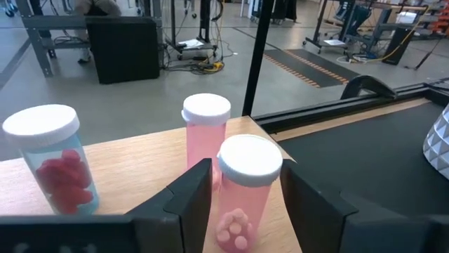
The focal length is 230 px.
Can you tell me the distance from the gripper's fingers to the pink-pill bottle at pixel column 242, row 193 (cm)? No need to be exact. Don't use digits. Answer: two centimetres
